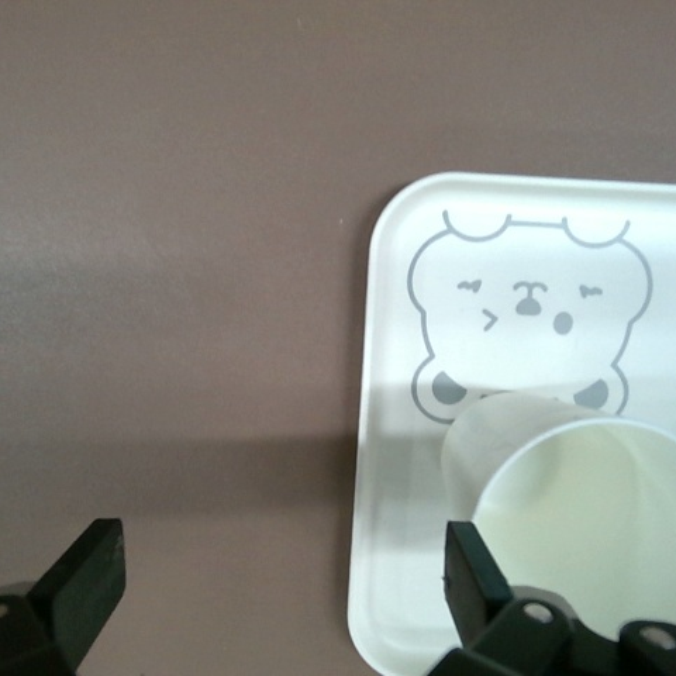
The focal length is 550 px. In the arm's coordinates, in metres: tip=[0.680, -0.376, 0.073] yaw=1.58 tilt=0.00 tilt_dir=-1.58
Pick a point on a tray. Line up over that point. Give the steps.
Tray: at (610, 296)
Going straight down, the gripper lands at: (296, 469)
Error right in the image ≈ 0.135 m
Error up in the image ≈ 0.073 m
Image right, in the arm's axes = (cos(yaw), sin(yaw)) = (cos(1.58), sin(1.58)) = (-0.009, 1.000)
Image up, in the arm's axes = (-sin(yaw), cos(yaw)) = (-1.000, -0.009)
Move = error right × image right + error up × image up = 0.135 × (-0.009, 1.000) + 0.073 × (-1.000, -0.009) = (-0.074, 0.134) m
Target = tip + move = (0.680, -0.376) + (-0.074, 0.134) = (0.606, -0.242) m
Distance to move = √((-0.074)² + 0.134²) = 0.153 m
Already lined up (within 0.02 m)? 0.153 ≥ 0.02, so no
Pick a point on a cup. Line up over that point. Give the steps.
Cup: at (587, 471)
Going straight down, the gripper lands at: (296, 469)
Error right in the image ≈ 0.121 m
Error up in the image ≈ 0.002 m
Image right, in the arm's axes = (cos(yaw), sin(yaw)) = (cos(1.58), sin(1.58)) = (-0.009, 1.000)
Image up, in the arm's axes = (-sin(yaw), cos(yaw)) = (-1.000, -0.009)
Move = error right × image right + error up × image up = 0.121 × (-0.009, 1.000) + 0.002 × (-1.000, -0.009) = (-0.003, 0.121) m
Target = tip + move = (0.680, -0.376) + (-0.003, 0.121) = (0.677, -0.255) m
Distance to move = √((-0.003)² + 0.121²) = 0.121 m
Already lined up (within 0.02 m)? 0.121 ≥ 0.02, so no
